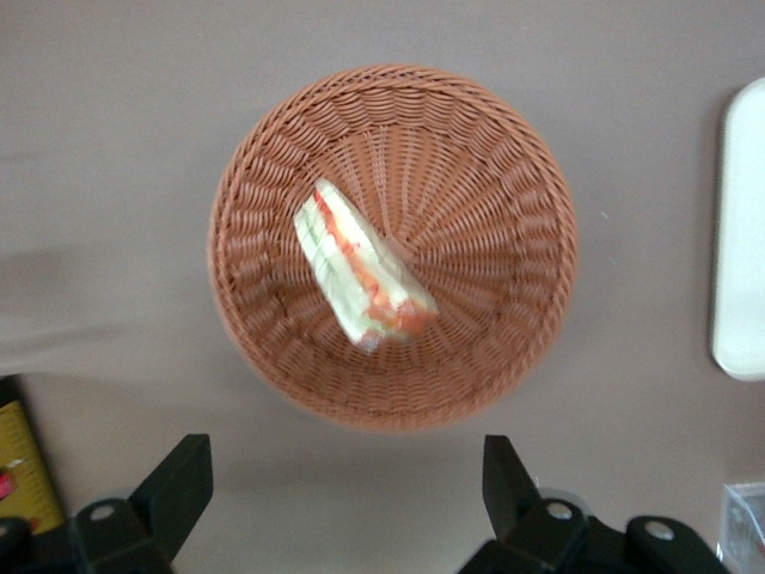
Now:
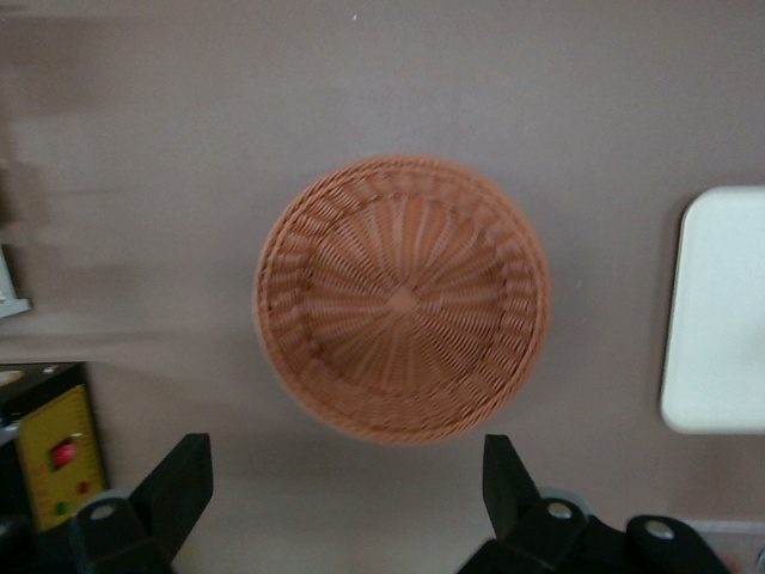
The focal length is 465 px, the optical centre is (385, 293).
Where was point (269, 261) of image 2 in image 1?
[222, 221]
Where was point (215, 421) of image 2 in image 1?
[183, 427]
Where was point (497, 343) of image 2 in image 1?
[515, 296]
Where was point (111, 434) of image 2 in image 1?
[63, 457]
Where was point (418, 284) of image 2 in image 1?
[411, 234]
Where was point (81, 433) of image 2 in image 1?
[21, 460]
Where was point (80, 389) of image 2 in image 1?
[14, 407]
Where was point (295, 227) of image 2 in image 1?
[251, 175]
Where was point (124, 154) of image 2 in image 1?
[27, 109]
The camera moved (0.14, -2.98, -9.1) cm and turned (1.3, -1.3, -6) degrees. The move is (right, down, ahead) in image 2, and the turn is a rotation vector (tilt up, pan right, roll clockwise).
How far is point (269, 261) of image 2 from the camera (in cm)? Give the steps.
In image 1: (222, 221)
Lens distortion: small
Corrected for the turn = (222, 221) rotated by (-1.3, 1.3, 6) degrees = (242, 216)
Shift in y = 216 - 261 = -45 px
Pixels from centre = 216 - 293 = -77 px
Depth = (focal length * move down - pixels from centre * move ahead) / shift = (465 * (-2.98) - (-77) * (-9.1)) / (-45) = (-1385.7 - 700.7) / (-45) = -2086.4 / (-45) = 46.4 cm
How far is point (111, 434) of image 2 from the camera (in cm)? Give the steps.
In image 1: (63, 457)
Lens distortion: small
Corrected for the turn = (63, 457) rotated by (-1.3, 1.3, 6) degrees = (60, 432)
Shift in x = 60 - 111 = -51 px
Pixels from centre = 60 - 385 = -325 px
Depth = (focal length * move right - pixels from centre * move ahead) / shift = (465 * 0.14 - (-325) * (-9.1)) / (-51) = (65.1 - 2957.5) / (-51) = -2892.4 / (-51) = 56.7 cm
